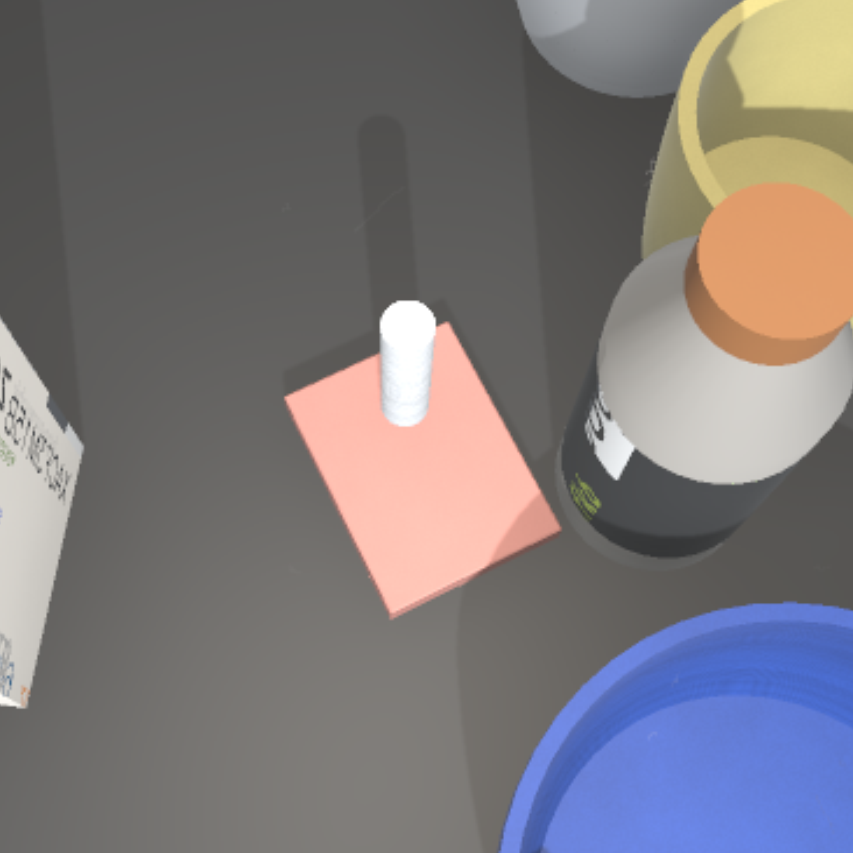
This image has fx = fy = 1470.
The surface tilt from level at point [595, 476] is 90°.
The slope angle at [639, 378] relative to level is 67°.
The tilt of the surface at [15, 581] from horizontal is 90°.
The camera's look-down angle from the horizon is 72°.
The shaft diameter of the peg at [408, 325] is 0.013 metres.
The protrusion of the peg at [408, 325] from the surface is 0.055 metres.
